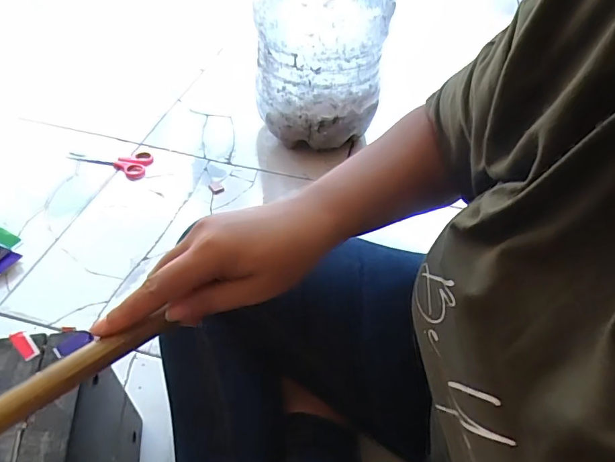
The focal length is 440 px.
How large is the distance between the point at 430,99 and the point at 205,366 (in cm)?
30.8

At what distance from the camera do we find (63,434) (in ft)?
0.988

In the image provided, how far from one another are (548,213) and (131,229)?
64.1 centimetres

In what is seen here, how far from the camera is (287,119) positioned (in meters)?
0.809

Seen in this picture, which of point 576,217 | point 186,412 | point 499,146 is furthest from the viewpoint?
point 186,412

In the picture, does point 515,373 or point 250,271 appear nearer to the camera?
point 515,373

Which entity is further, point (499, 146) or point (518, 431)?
point (499, 146)

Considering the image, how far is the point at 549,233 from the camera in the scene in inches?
7.93

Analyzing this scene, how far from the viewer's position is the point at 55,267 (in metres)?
0.646

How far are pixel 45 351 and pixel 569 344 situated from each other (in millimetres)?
360

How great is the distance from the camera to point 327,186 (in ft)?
0.993

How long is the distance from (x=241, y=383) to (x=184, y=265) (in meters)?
0.203

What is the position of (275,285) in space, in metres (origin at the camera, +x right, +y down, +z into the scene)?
(-0.019, 0.033, 0.264)

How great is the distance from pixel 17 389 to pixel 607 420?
0.844 feet

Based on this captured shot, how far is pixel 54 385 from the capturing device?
0.714ft

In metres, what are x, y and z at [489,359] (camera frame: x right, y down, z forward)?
(0.092, 0.065, 0.219)

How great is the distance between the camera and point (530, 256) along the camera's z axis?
209 mm

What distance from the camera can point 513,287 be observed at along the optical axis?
21.4 cm

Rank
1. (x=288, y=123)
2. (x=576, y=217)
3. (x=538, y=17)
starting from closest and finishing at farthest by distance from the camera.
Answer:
1. (x=576, y=217)
2. (x=538, y=17)
3. (x=288, y=123)

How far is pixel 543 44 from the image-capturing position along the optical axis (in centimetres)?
21.3

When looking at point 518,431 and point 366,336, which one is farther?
point 366,336

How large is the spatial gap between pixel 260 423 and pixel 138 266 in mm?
358

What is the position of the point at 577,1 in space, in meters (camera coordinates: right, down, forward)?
(0.124, -0.105, 0.200)
